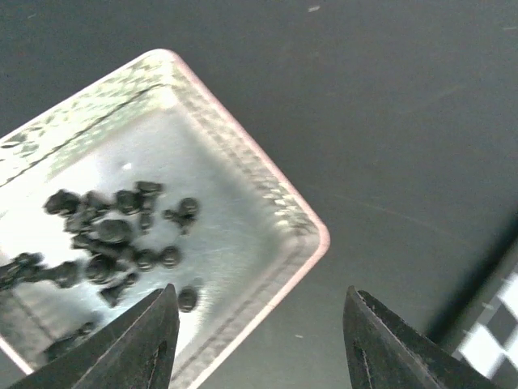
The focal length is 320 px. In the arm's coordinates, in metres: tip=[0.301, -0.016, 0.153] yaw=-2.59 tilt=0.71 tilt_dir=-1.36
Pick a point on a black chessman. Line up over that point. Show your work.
Black chessman: pixel (112, 295)
Spot straight below the gripper: (207, 283)
Gap right in the picture ~ -0.062 m
Gap up in the picture ~ -0.008 m
Picture right, in the arm's axes = (cos(yaw), sin(yaw)) = (cos(-2.59), sin(-2.59)) = (-0.852, -0.524)
Picture up, in the arm's axes = (-sin(yaw), cos(yaw)) = (0.524, -0.852)
Move = gap right * picture right + gap up * picture up = -0.062 * (-0.852, -0.524) + (-0.008) * (0.524, -0.852) = (0.049, 0.039) m
New position = tip + move = (0.301, -0.016) + (0.049, 0.039) = (0.350, 0.023) m
Distance to move = sqrt(0.049**2 + 0.039**2) = 0.063 m
Lined up to begin with (within 0.02 m)? 0.063 >= 0.02, so no
